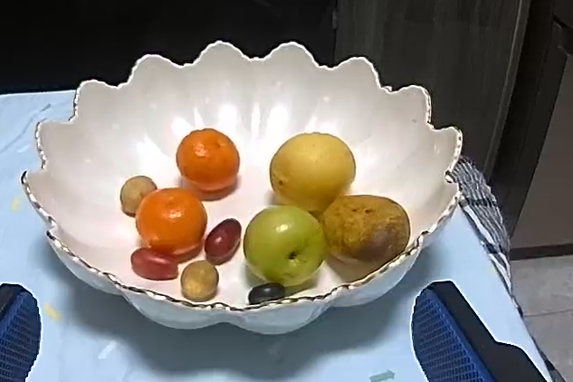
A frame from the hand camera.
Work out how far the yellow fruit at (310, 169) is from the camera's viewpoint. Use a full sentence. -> In this image, the depth of the yellow fruit at (310, 169) is roughly 14.0 inches.
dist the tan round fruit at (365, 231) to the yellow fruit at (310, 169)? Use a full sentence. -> Going straight from the tan round fruit at (365, 231) to the yellow fruit at (310, 169) covers 2.6 inches.
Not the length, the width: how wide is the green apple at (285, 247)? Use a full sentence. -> The green apple at (285, 247) is roughly 1.9 inches across.
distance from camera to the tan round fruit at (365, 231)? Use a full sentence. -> The tan round fruit at (365, 231) appears at a camera distance of 11.9 inches.
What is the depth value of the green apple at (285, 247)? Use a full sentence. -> In camera coordinates, the green apple at (285, 247) has a depth of 12.2 inches.
